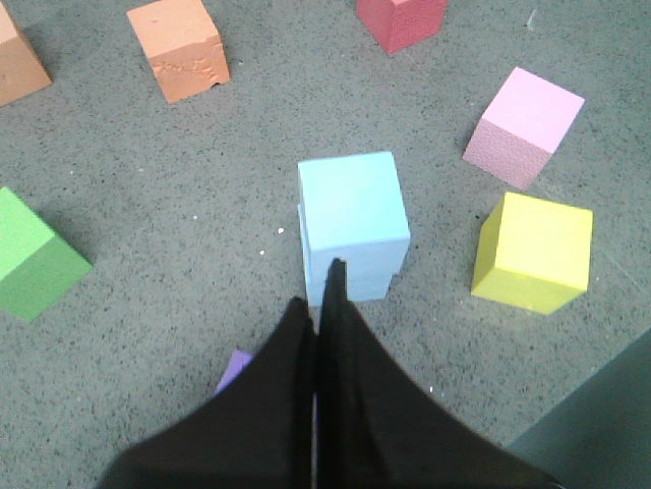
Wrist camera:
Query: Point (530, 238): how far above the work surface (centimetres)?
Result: Its height is 6.2 centimetres.
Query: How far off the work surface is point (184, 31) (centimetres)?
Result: It's 6.1 centimetres up.
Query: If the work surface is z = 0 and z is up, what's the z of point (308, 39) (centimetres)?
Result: It's 0.0 centimetres up.
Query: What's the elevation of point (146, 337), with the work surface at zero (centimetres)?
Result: Its height is 0.0 centimetres.
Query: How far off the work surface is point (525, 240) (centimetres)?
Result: Its height is 6.2 centimetres.
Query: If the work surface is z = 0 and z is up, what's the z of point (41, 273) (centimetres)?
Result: It's 3.8 centimetres up.
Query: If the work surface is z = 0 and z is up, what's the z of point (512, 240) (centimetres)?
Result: Its height is 6.2 centimetres.
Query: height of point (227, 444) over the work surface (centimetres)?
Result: It's 30.6 centimetres up.
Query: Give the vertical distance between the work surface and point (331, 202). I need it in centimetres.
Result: Its height is 12.0 centimetres.
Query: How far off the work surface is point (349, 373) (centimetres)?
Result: It's 28.5 centimetres up.
